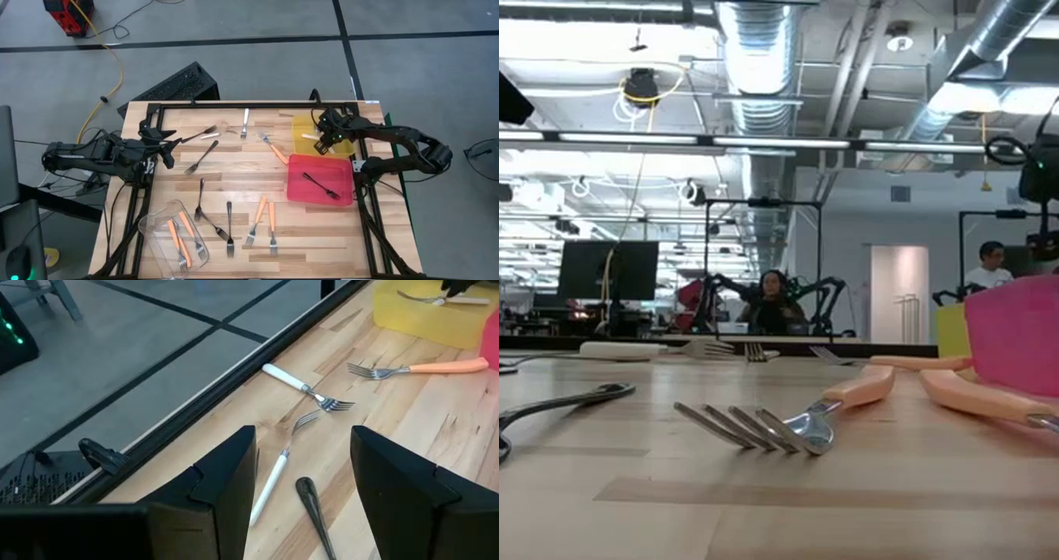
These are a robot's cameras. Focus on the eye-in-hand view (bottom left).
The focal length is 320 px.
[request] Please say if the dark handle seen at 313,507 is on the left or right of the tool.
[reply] Right
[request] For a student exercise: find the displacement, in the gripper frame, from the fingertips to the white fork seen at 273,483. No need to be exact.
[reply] Left by 0 in, down by 7 in, forward by 8 in
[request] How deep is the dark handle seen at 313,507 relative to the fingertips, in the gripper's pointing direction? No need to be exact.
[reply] Roughly 7 in
